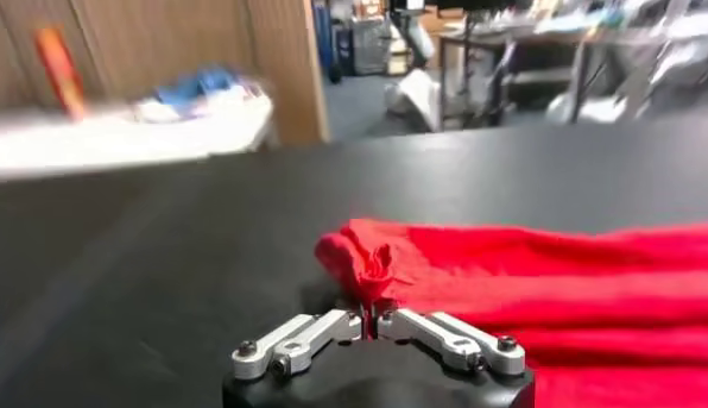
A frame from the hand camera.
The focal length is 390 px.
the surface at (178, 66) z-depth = 128 cm.
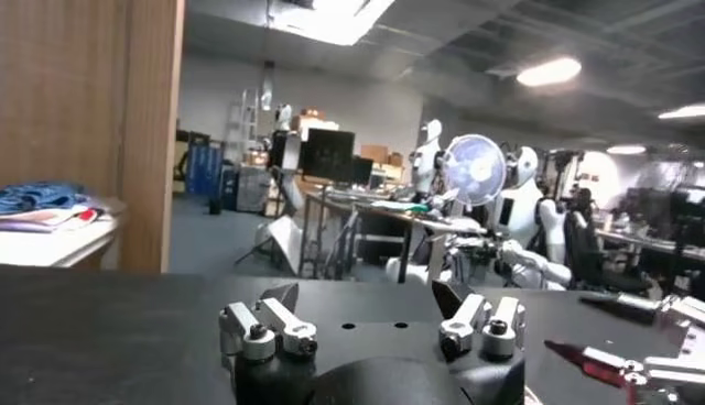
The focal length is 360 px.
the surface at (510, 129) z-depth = 663 cm.
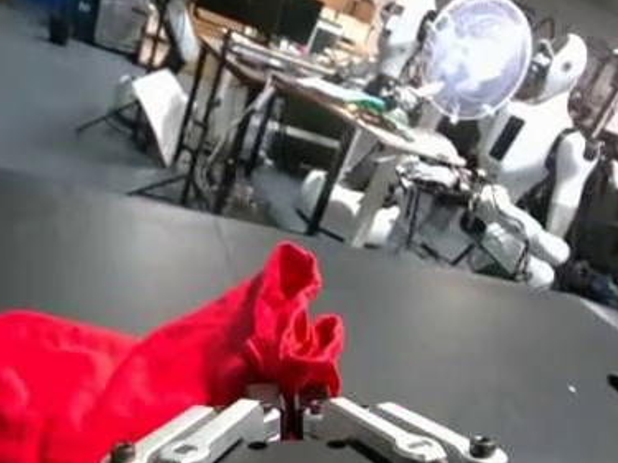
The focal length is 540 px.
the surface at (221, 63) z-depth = 224 cm.
